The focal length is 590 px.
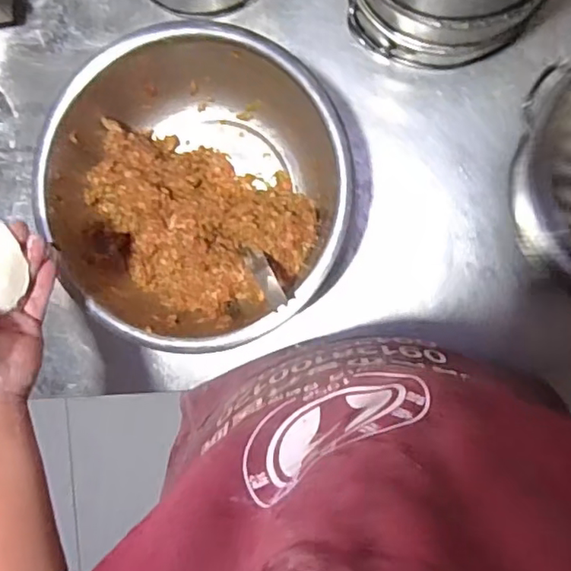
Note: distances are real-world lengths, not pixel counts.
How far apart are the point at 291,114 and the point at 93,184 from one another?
213mm

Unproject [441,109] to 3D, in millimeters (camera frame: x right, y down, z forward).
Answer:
(158, -178, 587)

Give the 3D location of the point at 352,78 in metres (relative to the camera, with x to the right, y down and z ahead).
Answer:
(0.069, -0.213, 0.600)

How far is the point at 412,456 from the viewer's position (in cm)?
23.7

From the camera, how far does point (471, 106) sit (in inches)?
22.88

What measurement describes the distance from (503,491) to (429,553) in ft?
0.204

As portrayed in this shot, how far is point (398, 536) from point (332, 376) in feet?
0.504

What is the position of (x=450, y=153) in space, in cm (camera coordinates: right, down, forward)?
(16.7, -13.3, 58.7)

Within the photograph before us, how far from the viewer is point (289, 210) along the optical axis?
580 millimetres

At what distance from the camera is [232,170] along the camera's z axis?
0.617 metres

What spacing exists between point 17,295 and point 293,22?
387mm

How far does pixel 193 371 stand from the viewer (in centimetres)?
63.7

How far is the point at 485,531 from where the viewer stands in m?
0.214

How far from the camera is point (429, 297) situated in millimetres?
598

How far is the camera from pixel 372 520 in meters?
0.199

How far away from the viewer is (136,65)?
0.579 metres

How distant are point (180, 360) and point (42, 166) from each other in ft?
0.793

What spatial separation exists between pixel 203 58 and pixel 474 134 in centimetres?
28.3
